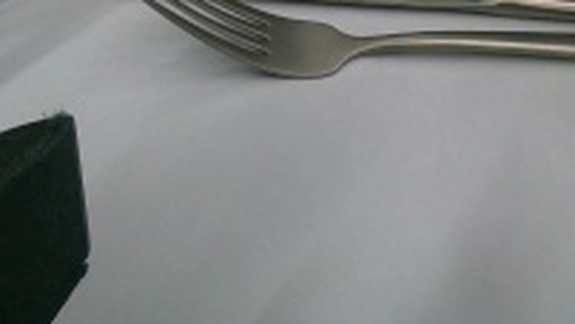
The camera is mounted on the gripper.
What's the camera depth reading for the fork near column 411, row 46? (Unit: centimetres) Return JSON.
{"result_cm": 18.9}

how far between pixel column 419, row 154 and the fork near column 411, row 46
(Unit: centimetres) Return JSON.
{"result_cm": 3.9}

What's the z-distance of pixel column 83, row 61 from the camera? (Unit: centimetres) Return JSON.
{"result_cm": 18.4}

Which object lies further away from the lens, pixel column 103, row 257 or pixel column 169, row 109? Return JSON.
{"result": "pixel column 169, row 109"}

Depth reading at pixel column 240, row 29? (Unit: centimetres) Return JSON.
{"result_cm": 18.6}

Work out how far pixel column 419, row 154 is from the camera's viewpoint. (Unit: centimetres) Return JSON.
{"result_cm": 17.0}

how far is it pixel column 83, row 61 to pixel column 169, row 109
(Unit: centimetres) Return JSON.
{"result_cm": 3.2}

